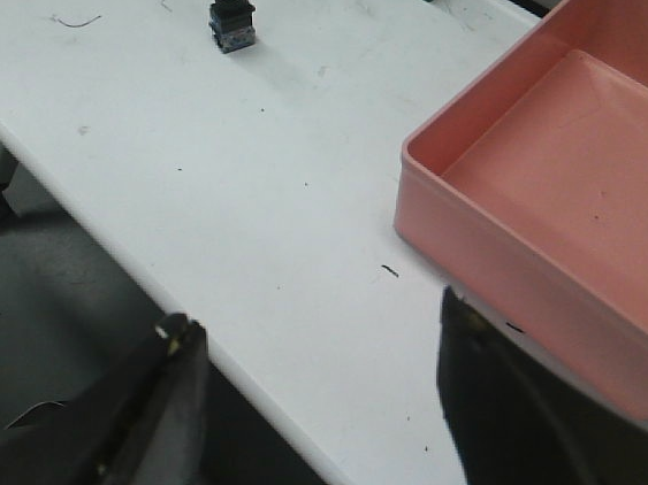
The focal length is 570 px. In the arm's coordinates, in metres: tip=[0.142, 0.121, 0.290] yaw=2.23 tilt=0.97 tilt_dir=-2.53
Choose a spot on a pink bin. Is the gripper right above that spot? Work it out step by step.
Pink bin: at (540, 185)
Going straight down, the gripper lands: below the picture
Offset right in the picture ≈ 0.206 m
Offset up in the picture ≈ 0.240 m
Picture right, in the arm's axes = (cos(yaw), sin(yaw)) = (cos(2.23), sin(2.23)) = (-0.612, 0.790)
Picture up, in the arm's axes = (-sin(yaw), cos(yaw)) = (-0.790, -0.612)
Move = offset right × picture right + offset up × picture up = 0.206 × (-0.612, 0.790) + 0.240 × (-0.790, -0.612) = (-0.316, 0.016) m
Goal = tip + move = (0.142, 0.121) + (-0.316, 0.016) = (-0.174, 0.137) m
Length of the move = √((-0.316)² + 0.016²) = 0.316 m
Lined up (within 0.02 m)? 0.316 ≥ 0.02, so no
